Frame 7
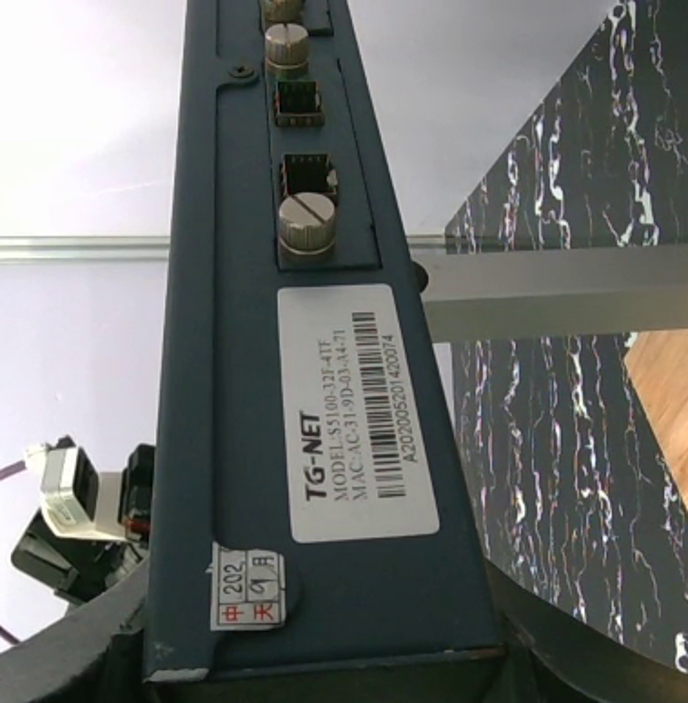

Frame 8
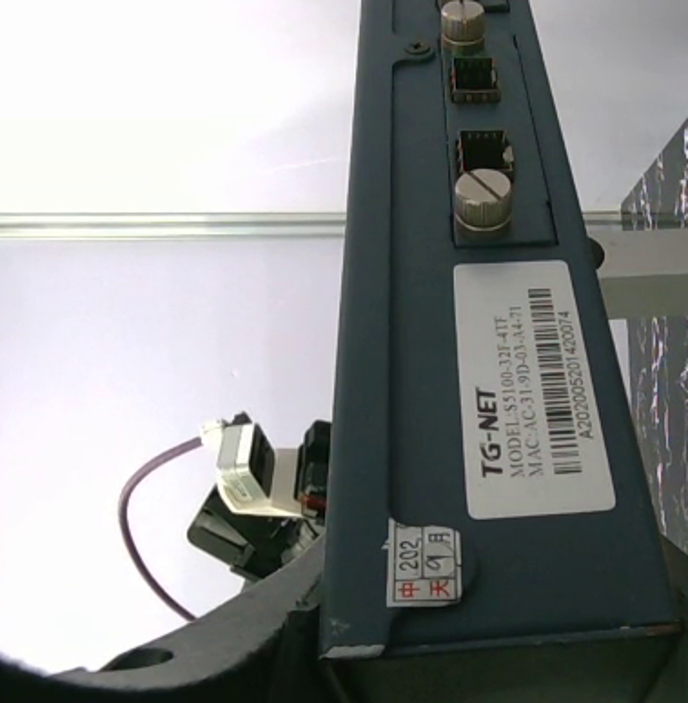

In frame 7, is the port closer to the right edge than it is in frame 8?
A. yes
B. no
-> B. no
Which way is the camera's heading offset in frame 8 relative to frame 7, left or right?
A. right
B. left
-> B. left
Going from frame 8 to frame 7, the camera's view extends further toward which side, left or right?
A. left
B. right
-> B. right
